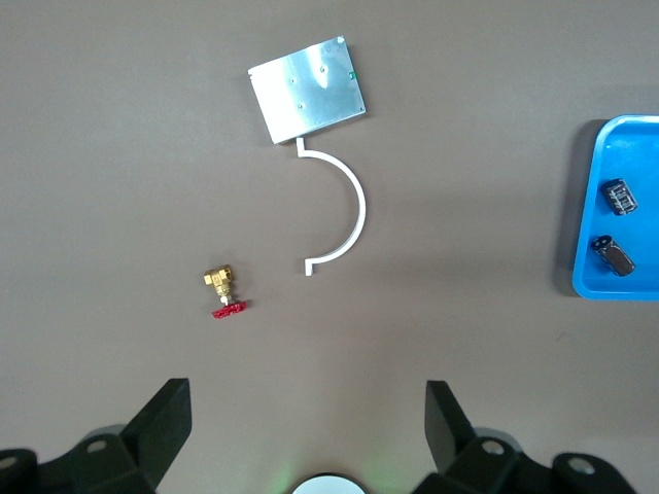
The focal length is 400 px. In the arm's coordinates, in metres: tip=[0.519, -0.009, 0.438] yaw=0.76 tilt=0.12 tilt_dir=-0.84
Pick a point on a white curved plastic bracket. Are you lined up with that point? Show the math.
White curved plastic bracket: pixel (303, 153)
Where the gripper would land: (326, 233)
Gap right in the picture ≈ -0.030 m
Gap up in the picture ≈ 0.115 m
Picture right, in the arm's axes = (cos(yaw), sin(yaw)) = (cos(0.76), sin(0.76)) = (0.725, 0.689)
Picture up, in the arm's axes = (-sin(yaw), cos(yaw)) = (-0.689, 0.725)
Move = gap right × picture right + gap up × picture up = -0.030 × (0.725, 0.689) + 0.115 × (-0.689, 0.725) = (-0.101, 0.063) m
Target = tip + move = (0.519, -0.009) + (-0.101, 0.063) = (0.418, 0.054) m
Length of the move = √((-0.101)² + 0.063²) = 0.119 m
Lined up (within 0.02 m)? 0.119 ≥ 0.02, so no
